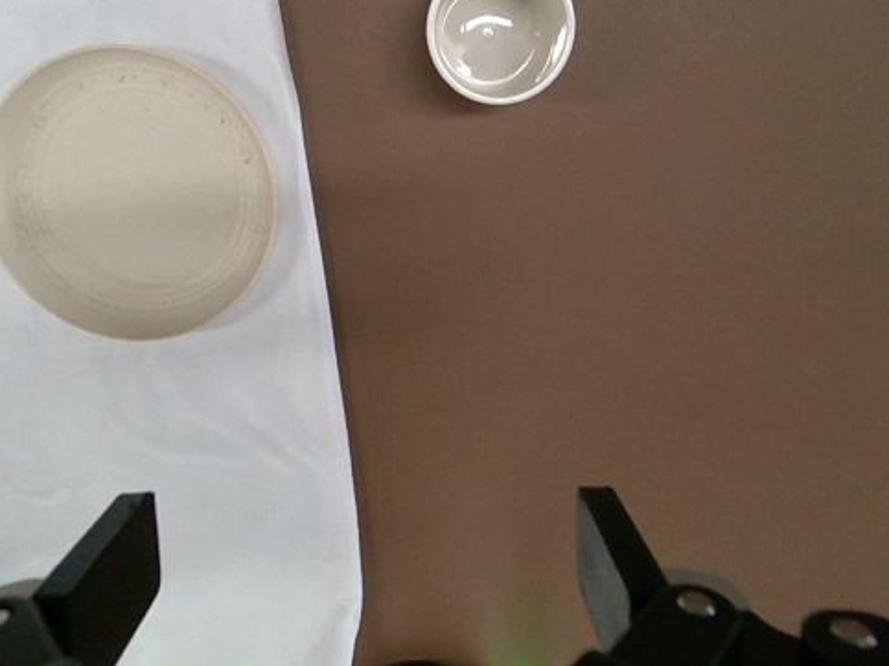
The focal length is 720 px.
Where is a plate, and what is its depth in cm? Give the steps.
Pixel: (126, 190)
Endpoints: (63, 319), (189, 67)
Apparent size = √((189 - 63)² + (319 - 67)²) = 282 px
Actual size ≈ 22.3 cm
Distance from the camera = focal length × actual size / apparent size = 720 × 22.3 / 282 = 56.9 cm
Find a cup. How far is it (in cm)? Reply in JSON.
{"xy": [503, 10], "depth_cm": 53.3}
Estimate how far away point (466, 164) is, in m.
0.563
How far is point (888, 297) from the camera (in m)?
0.585
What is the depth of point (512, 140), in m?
0.559
